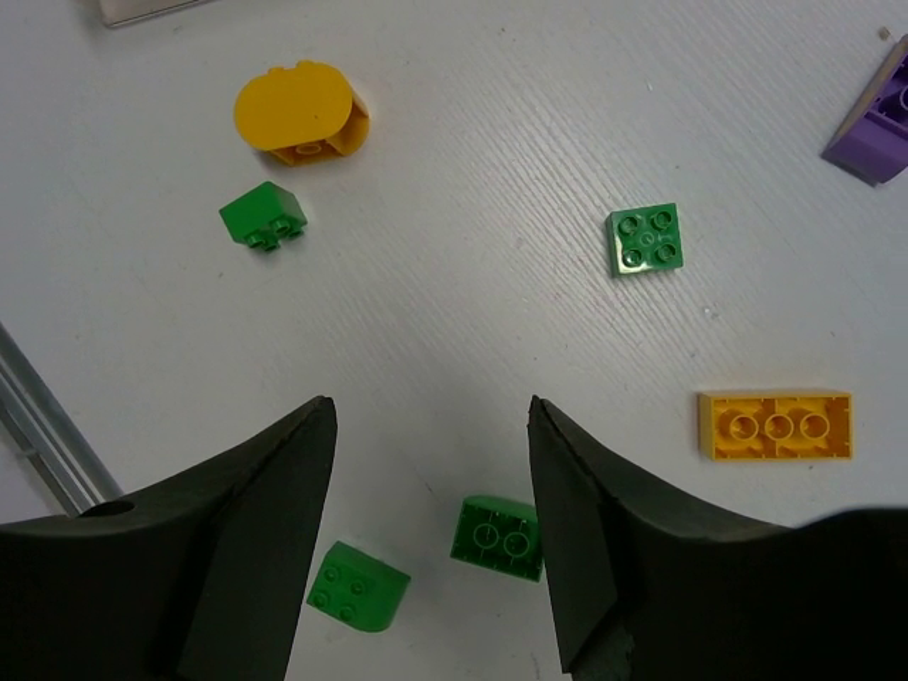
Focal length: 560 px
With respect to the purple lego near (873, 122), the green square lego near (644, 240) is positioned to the left in the frame.
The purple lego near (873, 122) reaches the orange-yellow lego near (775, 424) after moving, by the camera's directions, 3.7 cm left, 14.2 cm down and 1.5 cm forward.
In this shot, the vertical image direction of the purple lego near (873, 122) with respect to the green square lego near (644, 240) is up.
